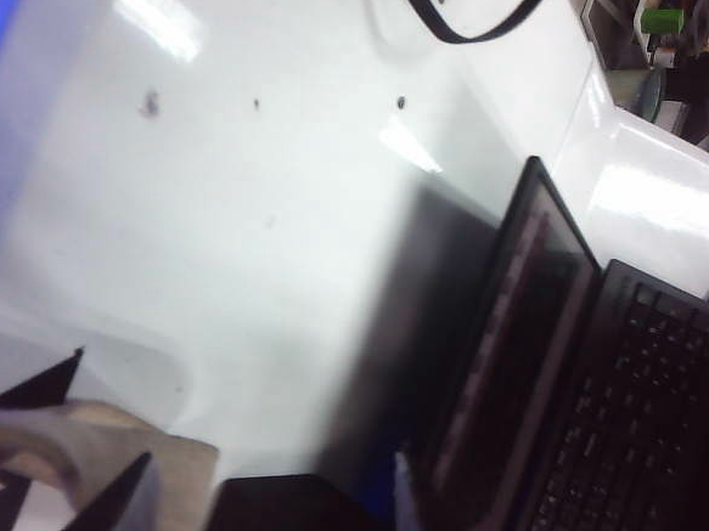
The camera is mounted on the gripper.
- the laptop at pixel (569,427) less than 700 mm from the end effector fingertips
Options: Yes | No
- Yes
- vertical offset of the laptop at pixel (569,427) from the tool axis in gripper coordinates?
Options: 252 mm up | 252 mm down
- 252 mm down
